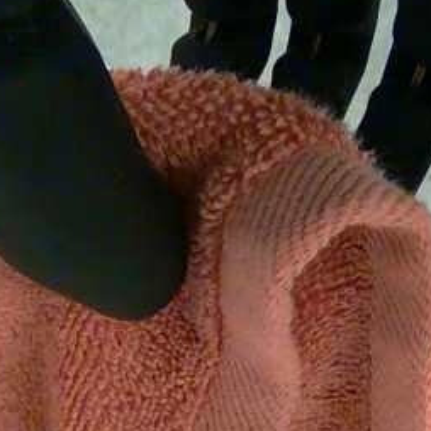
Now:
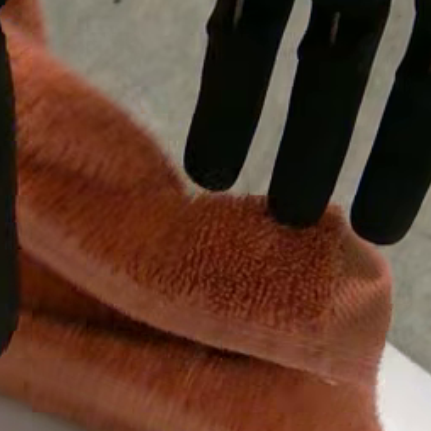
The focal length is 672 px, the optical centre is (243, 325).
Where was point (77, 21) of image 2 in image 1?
[133, 4]
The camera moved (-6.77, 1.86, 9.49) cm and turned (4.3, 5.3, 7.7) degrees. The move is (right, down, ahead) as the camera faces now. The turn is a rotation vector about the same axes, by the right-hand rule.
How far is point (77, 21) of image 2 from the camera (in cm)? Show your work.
Same point in image 1: (133, 4)
Lens distortion: small
Without the rotation = (133, 4) rotated by (-4.3, -5.3, -7.7) degrees = (34, 79)
Shift in y = 79 − 21 = 58 px
Pixels from centre = 79 − 325 = -246 px
Depth = (focal length × move down − pixels from centre × move ahead) / shift = (672 × 1.86 − (-246) × 9.49) / 58 = (1249.92 − (-2334.54)) / 58 = 3584.46 / 58 = 61.8 cm
